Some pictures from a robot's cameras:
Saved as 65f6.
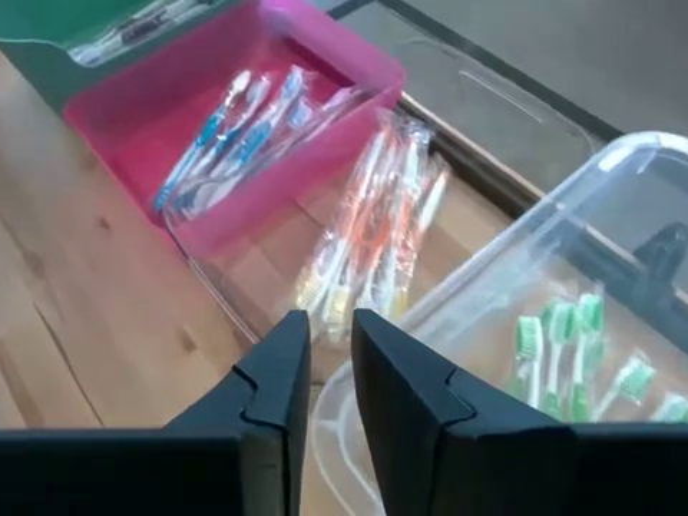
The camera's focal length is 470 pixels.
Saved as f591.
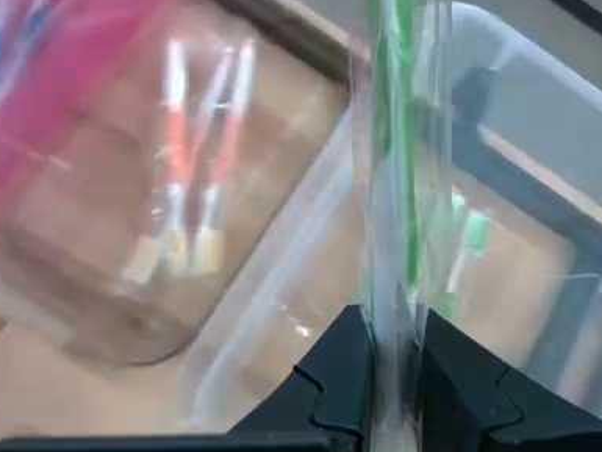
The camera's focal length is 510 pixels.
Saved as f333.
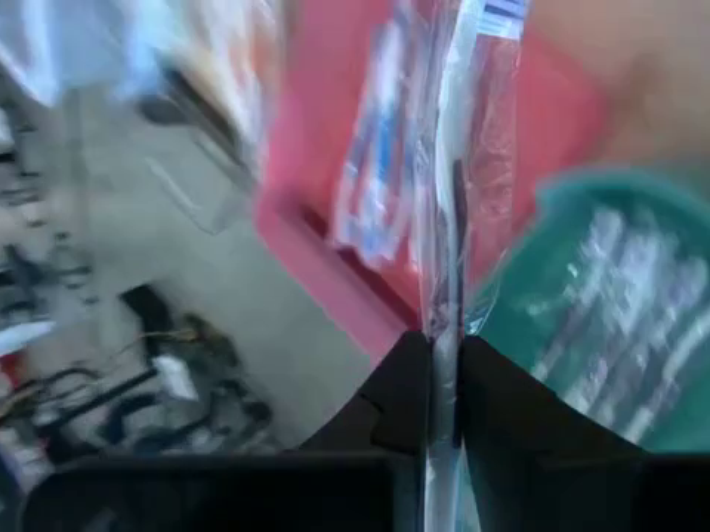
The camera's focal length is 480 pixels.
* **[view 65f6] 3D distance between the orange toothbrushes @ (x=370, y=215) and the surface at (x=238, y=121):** 17.7 cm.
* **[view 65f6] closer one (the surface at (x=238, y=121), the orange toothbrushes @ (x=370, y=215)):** The orange toothbrushes @ (x=370, y=215).
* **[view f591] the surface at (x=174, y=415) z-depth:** 33.8 cm.
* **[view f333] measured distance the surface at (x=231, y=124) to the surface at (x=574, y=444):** 50.2 cm.
